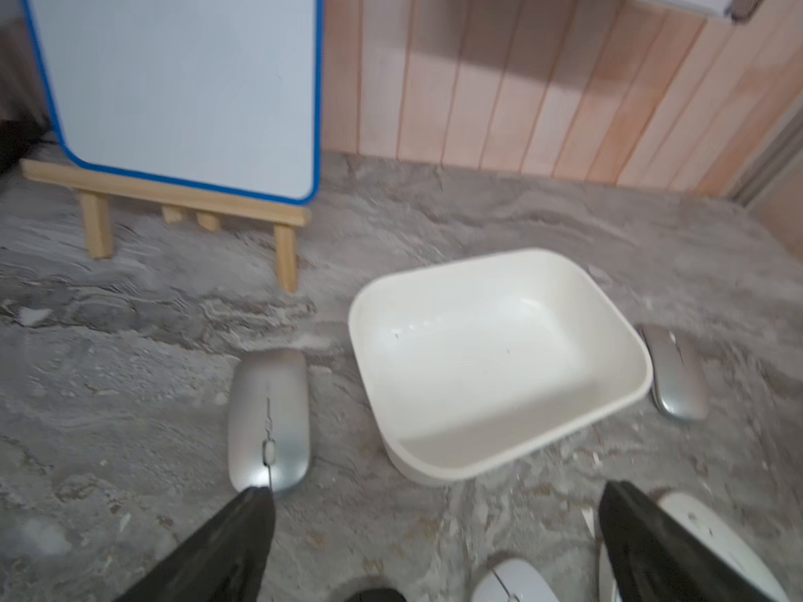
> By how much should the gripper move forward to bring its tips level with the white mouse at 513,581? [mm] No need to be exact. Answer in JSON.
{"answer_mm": 70}
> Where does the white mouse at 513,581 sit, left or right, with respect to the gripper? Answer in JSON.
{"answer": "right"}
